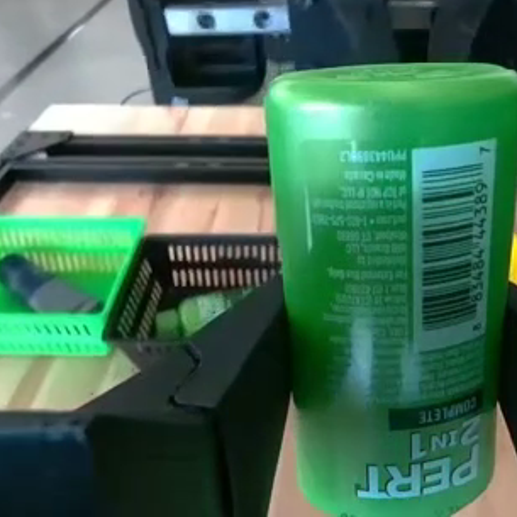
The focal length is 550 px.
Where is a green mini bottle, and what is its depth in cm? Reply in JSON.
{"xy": [395, 136], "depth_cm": 7.2}
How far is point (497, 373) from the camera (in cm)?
9.2
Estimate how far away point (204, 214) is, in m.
0.561
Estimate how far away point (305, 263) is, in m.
0.081
